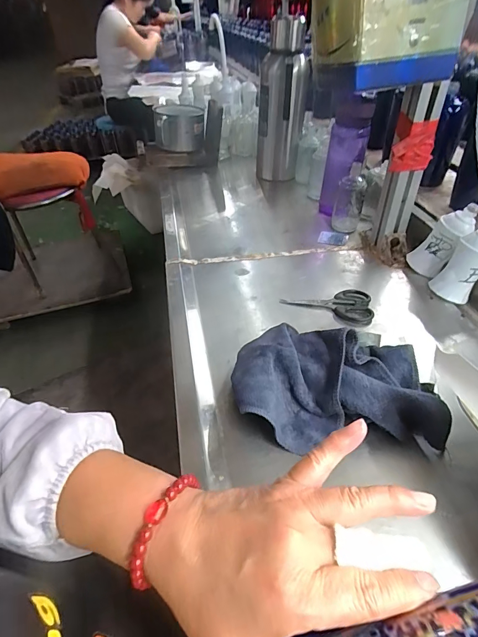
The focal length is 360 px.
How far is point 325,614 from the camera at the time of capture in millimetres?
167

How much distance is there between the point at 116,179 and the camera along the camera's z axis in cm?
191.2

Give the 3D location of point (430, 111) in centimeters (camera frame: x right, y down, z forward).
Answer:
(27.6, -29.8, 52.6)

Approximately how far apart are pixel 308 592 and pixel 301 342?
0.929 feet

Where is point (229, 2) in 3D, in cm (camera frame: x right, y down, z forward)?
(-4.5, -147.2, 169.9)

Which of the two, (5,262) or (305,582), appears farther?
(5,262)

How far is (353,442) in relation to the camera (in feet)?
0.735

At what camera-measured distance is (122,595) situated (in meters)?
0.327

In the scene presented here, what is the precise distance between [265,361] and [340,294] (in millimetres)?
221

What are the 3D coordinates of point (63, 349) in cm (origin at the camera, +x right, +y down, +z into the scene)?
(-77.8, 13.9, 162.2)

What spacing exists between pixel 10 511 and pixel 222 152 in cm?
103.4

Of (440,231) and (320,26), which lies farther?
(440,231)

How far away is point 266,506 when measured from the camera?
20.6cm

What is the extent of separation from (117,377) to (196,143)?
744mm

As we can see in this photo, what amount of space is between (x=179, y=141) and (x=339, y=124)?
0.469 metres

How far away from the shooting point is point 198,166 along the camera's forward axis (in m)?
1.012

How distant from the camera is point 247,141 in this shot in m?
1.114

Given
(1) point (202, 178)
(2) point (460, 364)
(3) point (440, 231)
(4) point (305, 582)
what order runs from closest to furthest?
(4) point (305, 582)
(2) point (460, 364)
(3) point (440, 231)
(1) point (202, 178)

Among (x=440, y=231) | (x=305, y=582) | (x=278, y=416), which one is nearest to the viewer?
(x=305, y=582)

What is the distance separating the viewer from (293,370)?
39.8 centimetres

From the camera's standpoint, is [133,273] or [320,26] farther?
[133,273]

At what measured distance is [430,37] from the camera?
43.0cm

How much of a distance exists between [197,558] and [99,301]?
5.038 ft
